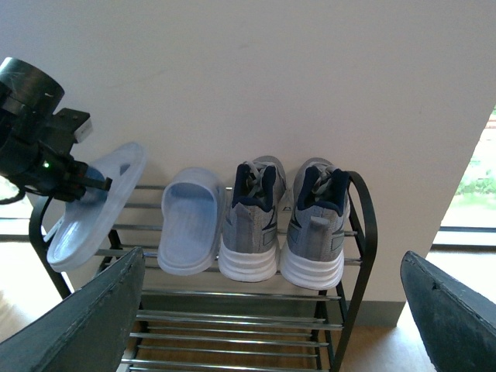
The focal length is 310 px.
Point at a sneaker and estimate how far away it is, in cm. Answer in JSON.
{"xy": [249, 253], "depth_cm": 40.6}
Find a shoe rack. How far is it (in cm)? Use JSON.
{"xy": [318, 336], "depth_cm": 78.5}
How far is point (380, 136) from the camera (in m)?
0.541
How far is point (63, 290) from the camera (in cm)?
50.9
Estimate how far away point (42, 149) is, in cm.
33.3
